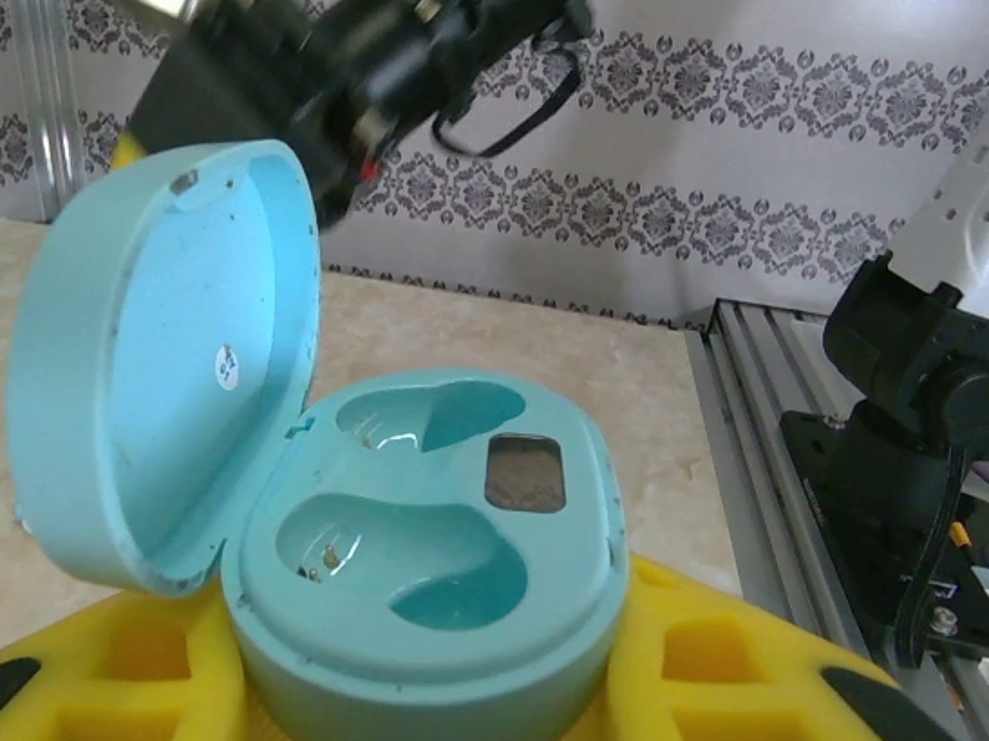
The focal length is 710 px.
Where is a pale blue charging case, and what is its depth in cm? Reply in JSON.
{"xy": [425, 548], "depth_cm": 7.3}
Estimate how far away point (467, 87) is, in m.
0.28
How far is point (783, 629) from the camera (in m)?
0.07
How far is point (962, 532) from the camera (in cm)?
41.9
